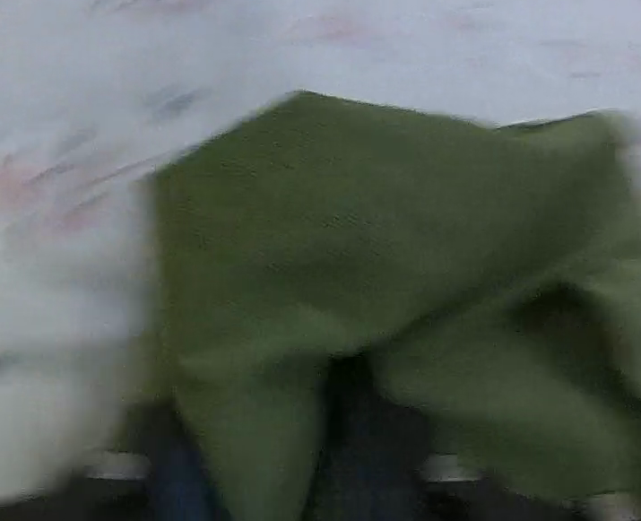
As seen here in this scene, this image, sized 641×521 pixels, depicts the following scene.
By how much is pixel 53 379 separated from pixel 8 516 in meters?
0.121

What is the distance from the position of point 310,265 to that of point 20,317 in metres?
0.117

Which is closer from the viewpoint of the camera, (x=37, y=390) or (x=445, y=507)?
(x=445, y=507)

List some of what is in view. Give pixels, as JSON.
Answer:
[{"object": "olive green pants", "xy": [396, 257]}]

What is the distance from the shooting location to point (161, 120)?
20.9cm

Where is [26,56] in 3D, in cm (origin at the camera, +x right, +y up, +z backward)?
(-11.8, 8.2, -18.9)

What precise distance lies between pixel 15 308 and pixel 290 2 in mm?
185

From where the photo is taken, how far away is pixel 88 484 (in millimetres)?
71

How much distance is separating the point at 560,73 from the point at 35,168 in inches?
12.21

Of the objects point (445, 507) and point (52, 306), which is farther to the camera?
point (52, 306)

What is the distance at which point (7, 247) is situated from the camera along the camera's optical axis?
175 mm

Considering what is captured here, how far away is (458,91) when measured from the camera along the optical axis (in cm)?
27.9

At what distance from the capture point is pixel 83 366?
17.9cm

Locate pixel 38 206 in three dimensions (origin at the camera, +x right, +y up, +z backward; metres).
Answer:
(-0.102, 0.019, -0.183)

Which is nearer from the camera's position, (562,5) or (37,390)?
(37,390)

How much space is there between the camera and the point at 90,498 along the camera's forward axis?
6.8cm

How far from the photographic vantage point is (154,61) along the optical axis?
0.696 ft

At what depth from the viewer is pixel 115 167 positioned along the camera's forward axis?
198 millimetres
